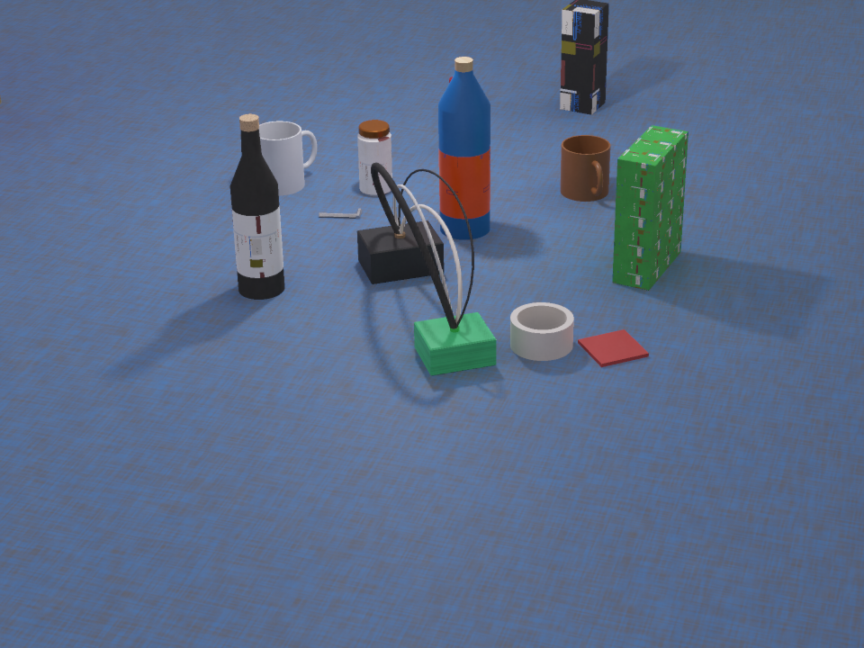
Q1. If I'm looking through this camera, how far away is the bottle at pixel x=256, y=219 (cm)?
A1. 264 centimetres

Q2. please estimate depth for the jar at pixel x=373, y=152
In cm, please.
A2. 300 centimetres

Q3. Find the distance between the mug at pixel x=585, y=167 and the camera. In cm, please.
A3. 299 centimetres

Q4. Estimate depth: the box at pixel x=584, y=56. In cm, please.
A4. 332 centimetres

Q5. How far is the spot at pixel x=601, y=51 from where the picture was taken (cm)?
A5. 334 centimetres

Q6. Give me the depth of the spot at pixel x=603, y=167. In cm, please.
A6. 300 centimetres

